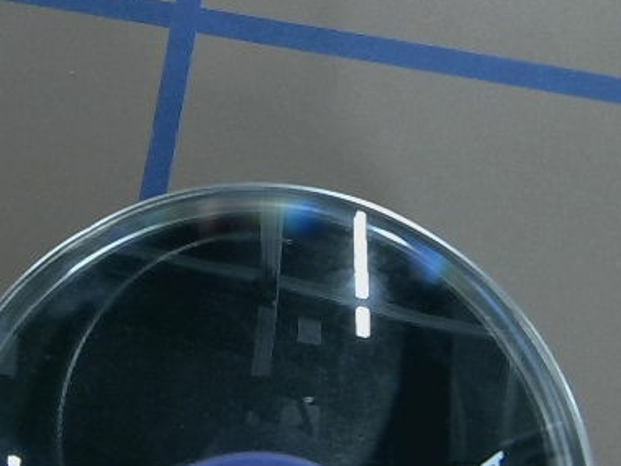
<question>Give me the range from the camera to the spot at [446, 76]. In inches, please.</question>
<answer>11.6 inches.</answer>
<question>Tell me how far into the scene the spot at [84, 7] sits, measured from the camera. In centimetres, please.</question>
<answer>28.6 centimetres.</answer>
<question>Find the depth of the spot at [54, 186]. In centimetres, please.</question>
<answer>28.6 centimetres.</answer>
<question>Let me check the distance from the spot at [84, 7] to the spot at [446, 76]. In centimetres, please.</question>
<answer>14.3 centimetres.</answer>
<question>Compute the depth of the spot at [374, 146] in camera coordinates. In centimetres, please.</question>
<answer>29.4 centimetres.</answer>
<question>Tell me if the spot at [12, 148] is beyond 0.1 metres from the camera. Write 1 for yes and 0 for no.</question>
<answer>1</answer>
